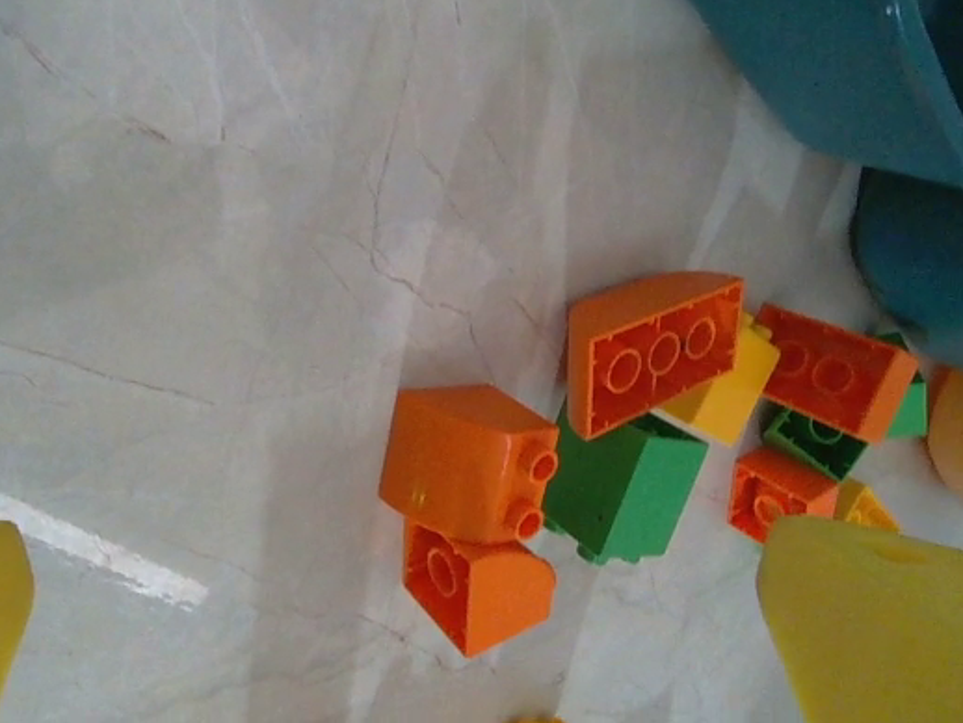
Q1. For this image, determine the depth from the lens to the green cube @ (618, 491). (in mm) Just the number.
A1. 205

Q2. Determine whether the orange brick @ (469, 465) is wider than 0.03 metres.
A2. Yes.

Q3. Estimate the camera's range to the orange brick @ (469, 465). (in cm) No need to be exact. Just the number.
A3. 18

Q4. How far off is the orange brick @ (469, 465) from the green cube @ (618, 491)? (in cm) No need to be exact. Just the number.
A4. 5

